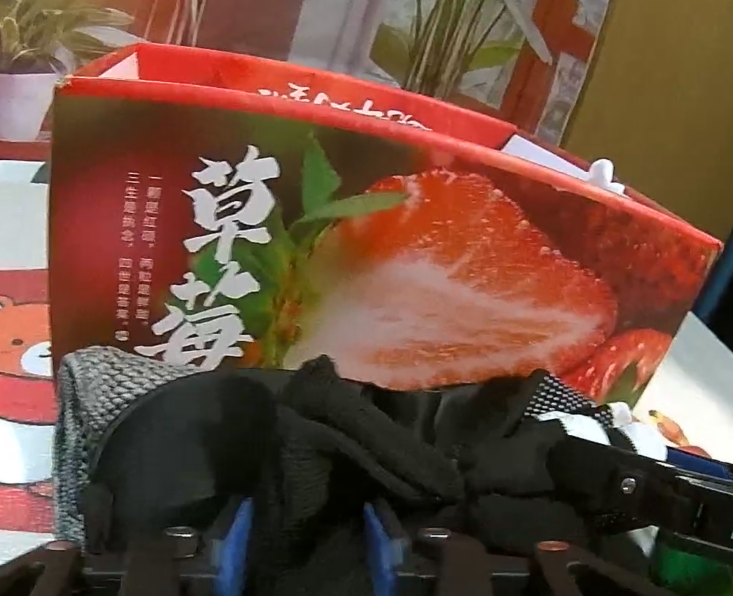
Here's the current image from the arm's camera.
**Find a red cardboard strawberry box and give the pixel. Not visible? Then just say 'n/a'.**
[388, 266]

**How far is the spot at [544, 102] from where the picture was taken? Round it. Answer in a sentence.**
The spot at [544, 102] has a depth from the camera of 72 cm.

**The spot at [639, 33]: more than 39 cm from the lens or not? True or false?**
True

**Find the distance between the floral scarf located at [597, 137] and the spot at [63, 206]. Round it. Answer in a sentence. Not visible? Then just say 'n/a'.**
n/a

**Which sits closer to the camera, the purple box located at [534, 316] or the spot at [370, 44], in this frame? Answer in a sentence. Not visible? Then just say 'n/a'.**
n/a

